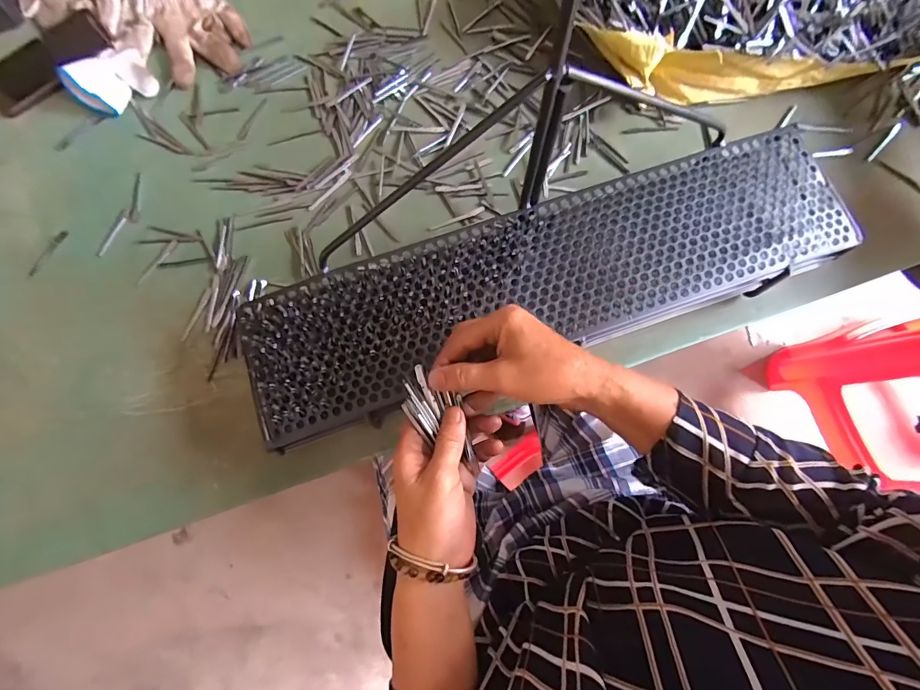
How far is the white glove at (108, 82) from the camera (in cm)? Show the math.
Opposite edges: (73, 96), (149, 69)
Actual size ≈ 9.8 cm
Size in pixels = √((149 − 73)² + (96 − 69)²) = 81 px
Focal length ≈ 430 px
Depth = focal length × actual size / size in pixels = 430 × 9.8 / 81 = 52.0 cm
